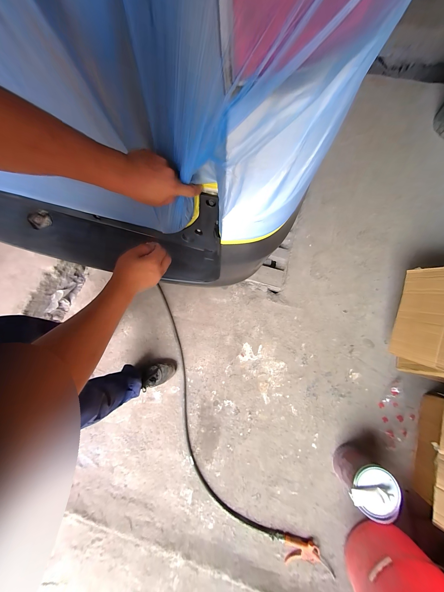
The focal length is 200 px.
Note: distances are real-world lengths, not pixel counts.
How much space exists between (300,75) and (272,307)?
94.4cm

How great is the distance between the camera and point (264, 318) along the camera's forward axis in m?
1.04

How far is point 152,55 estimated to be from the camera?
24.3cm

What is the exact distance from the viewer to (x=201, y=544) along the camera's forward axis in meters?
0.86

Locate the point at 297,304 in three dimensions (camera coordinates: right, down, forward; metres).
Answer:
(0.389, 0.044, 1.048)

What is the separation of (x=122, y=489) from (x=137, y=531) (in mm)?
175

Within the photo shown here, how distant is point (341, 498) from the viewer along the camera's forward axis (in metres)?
0.87

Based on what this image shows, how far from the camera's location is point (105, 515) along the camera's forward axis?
0.89 m

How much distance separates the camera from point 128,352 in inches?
39.96

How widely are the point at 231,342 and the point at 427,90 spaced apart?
2207 mm

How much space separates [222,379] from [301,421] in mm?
409

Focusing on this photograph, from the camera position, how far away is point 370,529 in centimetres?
78.9

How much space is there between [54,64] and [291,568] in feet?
5.47

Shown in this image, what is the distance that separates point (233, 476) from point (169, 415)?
391 millimetres

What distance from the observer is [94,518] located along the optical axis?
2.922 feet

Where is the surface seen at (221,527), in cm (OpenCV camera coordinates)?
(-0.3, 100.4, 87.7)

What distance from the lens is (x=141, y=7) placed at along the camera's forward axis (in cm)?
20.9

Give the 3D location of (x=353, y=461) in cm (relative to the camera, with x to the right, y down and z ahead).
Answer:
(53.1, 66.6, 81.6)
